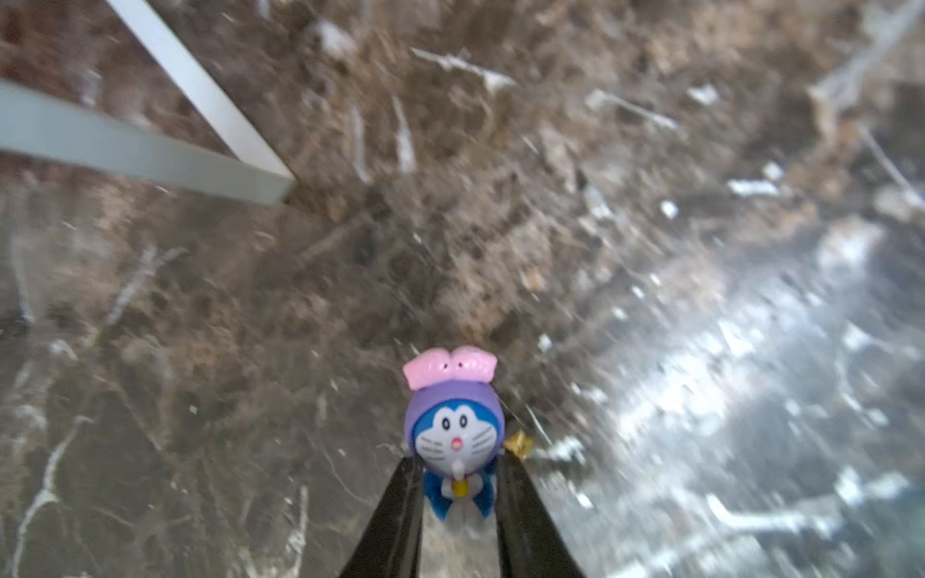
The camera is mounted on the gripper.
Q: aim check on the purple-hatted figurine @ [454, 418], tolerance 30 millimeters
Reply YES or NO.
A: YES
